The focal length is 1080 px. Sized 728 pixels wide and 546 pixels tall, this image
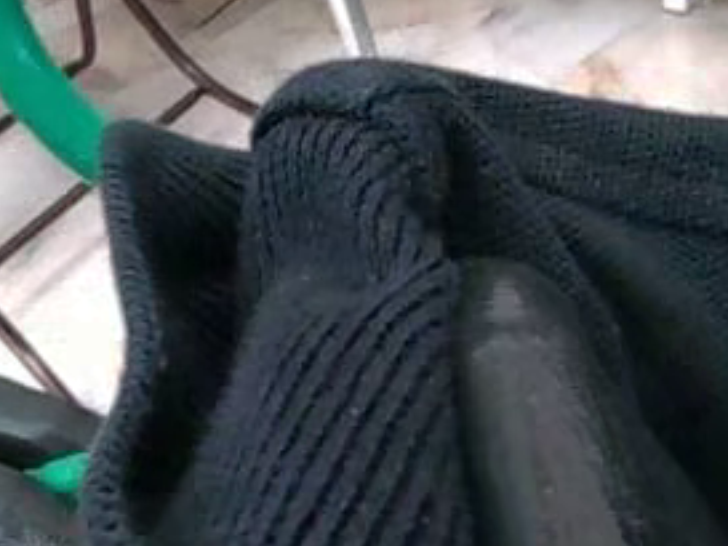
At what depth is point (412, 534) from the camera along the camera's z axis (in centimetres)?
5.7

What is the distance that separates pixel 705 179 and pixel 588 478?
0.04 meters

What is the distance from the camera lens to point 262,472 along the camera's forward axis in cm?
6.0

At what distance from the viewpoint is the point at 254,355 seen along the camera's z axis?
0.07 metres

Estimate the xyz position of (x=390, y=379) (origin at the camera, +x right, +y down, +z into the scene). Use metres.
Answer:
(0.002, 0.006, 0.063)

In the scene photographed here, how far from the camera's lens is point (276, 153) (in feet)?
0.28

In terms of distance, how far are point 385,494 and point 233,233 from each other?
0.04 metres

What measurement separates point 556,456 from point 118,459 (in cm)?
2.8

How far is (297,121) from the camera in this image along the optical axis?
0.278 ft

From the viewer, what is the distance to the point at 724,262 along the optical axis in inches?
3.73

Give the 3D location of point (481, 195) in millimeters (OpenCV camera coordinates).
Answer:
(10, -6, 89)

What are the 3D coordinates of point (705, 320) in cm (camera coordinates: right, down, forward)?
(3.0, 0.4, 9.4)

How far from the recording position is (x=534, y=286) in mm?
78

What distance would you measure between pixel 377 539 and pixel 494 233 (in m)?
0.04

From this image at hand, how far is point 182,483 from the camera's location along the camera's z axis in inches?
2.61

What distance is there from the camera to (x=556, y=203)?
0.10m

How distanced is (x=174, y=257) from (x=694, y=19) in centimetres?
129.6

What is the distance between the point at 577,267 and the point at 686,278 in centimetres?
1.1
